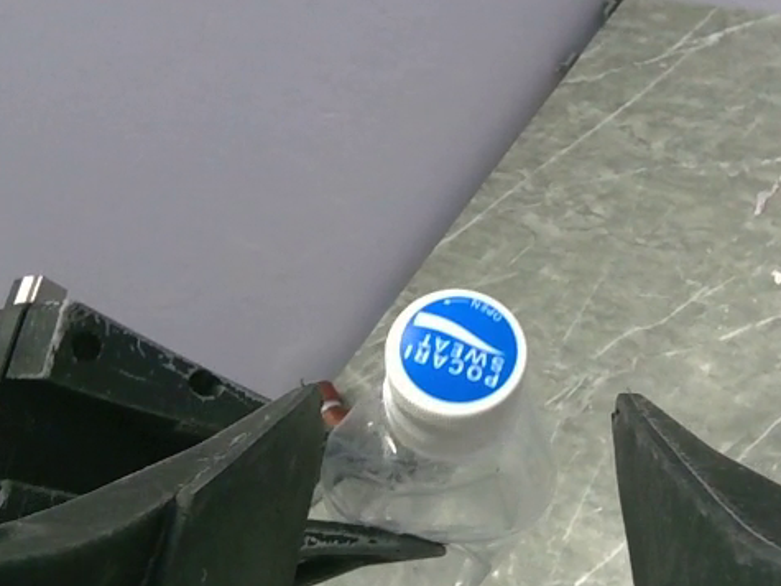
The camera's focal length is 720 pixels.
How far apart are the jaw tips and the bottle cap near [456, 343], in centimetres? 1.4 centimetres
